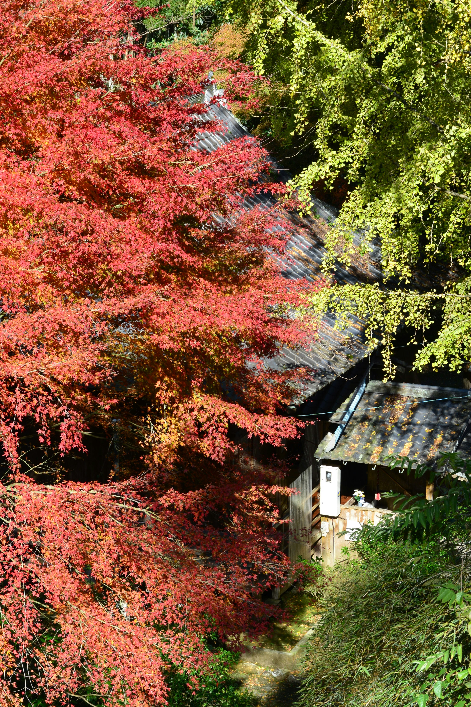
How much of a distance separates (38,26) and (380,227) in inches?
191

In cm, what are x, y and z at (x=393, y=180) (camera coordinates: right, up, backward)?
(207, 227, -971)

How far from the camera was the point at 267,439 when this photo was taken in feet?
22.7

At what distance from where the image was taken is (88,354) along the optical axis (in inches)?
194

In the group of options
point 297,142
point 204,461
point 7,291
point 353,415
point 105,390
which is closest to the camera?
point 7,291

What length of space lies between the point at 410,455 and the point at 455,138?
469cm

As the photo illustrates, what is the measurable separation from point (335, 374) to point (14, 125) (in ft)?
20.3

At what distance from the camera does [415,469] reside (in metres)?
4.29

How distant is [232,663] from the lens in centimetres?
932

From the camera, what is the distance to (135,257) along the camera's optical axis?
539 cm

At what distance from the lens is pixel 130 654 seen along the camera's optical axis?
5.44 metres

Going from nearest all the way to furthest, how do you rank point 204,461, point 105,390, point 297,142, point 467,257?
point 105,390 → point 204,461 → point 467,257 → point 297,142

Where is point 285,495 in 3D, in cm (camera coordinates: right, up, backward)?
(73, -205, -1101)

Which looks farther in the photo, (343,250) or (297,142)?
(297,142)

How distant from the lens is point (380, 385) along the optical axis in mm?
12059

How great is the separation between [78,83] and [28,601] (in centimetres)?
390

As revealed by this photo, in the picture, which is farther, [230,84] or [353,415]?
[353,415]

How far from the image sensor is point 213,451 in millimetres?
6502

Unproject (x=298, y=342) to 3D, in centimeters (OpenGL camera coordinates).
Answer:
(62, 11, -741)

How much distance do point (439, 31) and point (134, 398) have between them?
5.83 m

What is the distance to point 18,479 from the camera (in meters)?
5.35

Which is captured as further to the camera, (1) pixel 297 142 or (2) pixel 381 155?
(1) pixel 297 142

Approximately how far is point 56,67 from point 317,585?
6.40 metres
